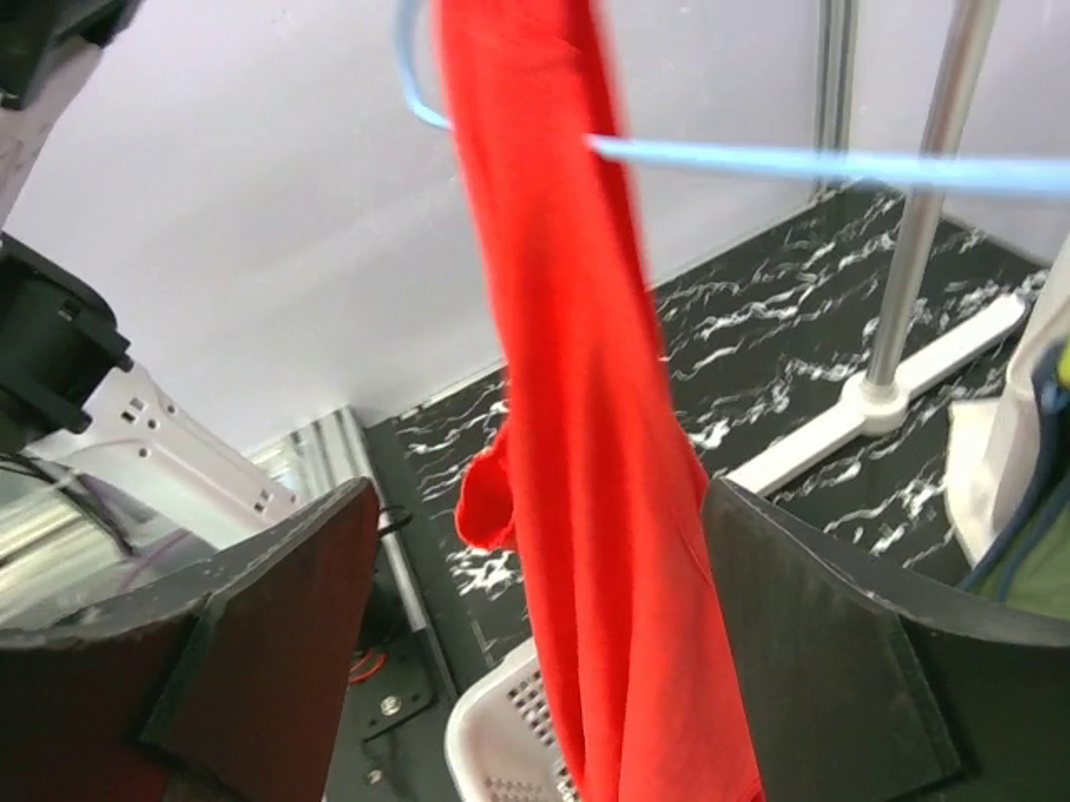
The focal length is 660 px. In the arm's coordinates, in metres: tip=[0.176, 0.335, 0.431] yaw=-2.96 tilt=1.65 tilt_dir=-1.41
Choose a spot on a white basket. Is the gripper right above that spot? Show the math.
White basket: pixel (504, 752)
Where the gripper would land: (613, 675)
Gap right in the picture ≈ -0.115 m
Gap up in the picture ≈ 0.057 m, after correcting for the viewing angle (in raw pixels, the point is below the landing spot)
Picture right, in the arm's axes = (cos(yaw), sin(yaw)) = (cos(-2.96), sin(-2.96)) = (-0.984, -0.181)
Picture up, in the arm's axes = (-sin(yaw), cos(yaw)) = (0.181, -0.984)
Move = gap right * picture right + gap up * picture up = -0.115 * (-0.984, -0.181) + 0.057 * (0.181, -0.984) = (0.123, -0.035) m
Goal = tip + move = (0.176, 0.335) + (0.123, -0.035) = (0.299, 0.300) m
Distance to move = sqrt(0.123^2 + (-0.035)^2) = 0.128 m
Lined up (within 0.02 m)? 0.128 >= 0.02, so no
